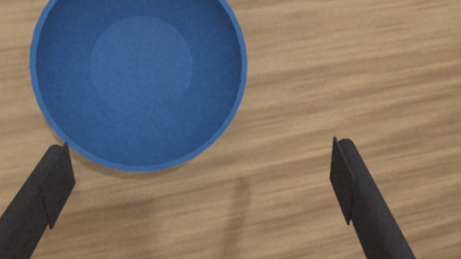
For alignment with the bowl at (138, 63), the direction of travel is left.
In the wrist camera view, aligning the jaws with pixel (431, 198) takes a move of fifteen centimetres right and ten centimetres down.
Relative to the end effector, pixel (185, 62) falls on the left.
